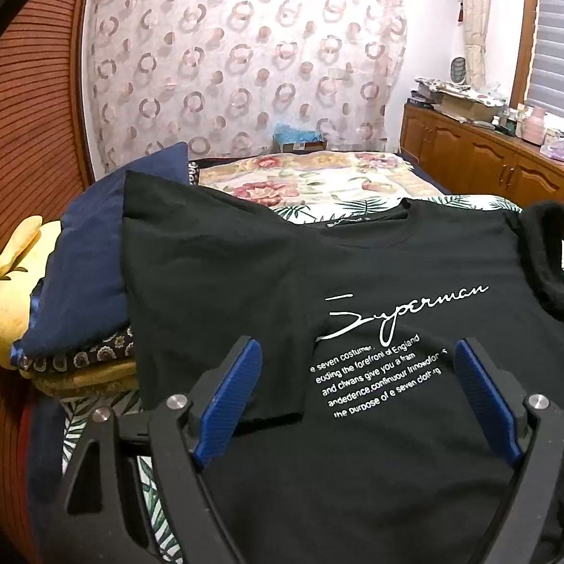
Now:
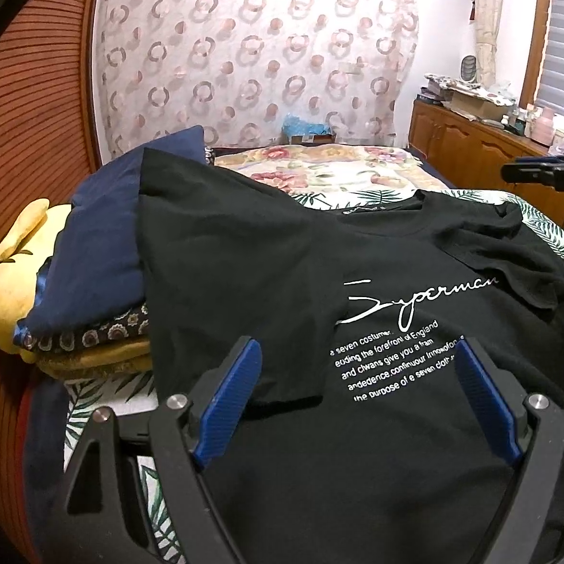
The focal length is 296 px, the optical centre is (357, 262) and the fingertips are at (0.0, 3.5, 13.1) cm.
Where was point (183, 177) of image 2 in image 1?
[163, 199]
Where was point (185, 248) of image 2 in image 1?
[166, 272]
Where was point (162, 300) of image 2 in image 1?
[147, 323]
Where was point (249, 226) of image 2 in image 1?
[231, 245]
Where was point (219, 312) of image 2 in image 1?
[200, 333]
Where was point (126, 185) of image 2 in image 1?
[113, 205]
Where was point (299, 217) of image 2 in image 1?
[282, 233]
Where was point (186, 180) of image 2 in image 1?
[166, 202]
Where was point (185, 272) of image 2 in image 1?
[166, 296]
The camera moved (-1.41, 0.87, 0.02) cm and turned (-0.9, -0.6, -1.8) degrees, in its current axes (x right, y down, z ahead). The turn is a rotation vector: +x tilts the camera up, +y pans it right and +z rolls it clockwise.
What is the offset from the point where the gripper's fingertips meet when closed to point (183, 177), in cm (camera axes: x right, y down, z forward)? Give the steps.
Match in image 1: (163, 199)
Lens distortion: too large to triangulate
Depth by eye ≈ 20.7 cm
Right of the camera ≈ -14.5 cm
Down from the camera ≈ -7.0 cm
From the fingertips = (right, down, depth) - fingertips = (-14.5, -7.0, 20.7) - (0.0, 3.5, 13.1) = (-14.5, -10.5, 7.6) cm
Would closing now pinch that exact spot? no
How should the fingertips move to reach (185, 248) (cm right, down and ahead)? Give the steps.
Match in image 1: (166, 272)
Lens distortion: too large to triangulate
Depth by eye ≈ 17.9 cm
Right of the camera ≈ -11.9 cm
Down from the camera ≈ -0.9 cm
From the fingertips = (right, down, depth) - fingertips = (-11.9, -0.9, 17.9) - (0.0, 3.5, 13.1) = (-11.9, -4.4, 4.8) cm
Would closing now pinch that exact spot? no
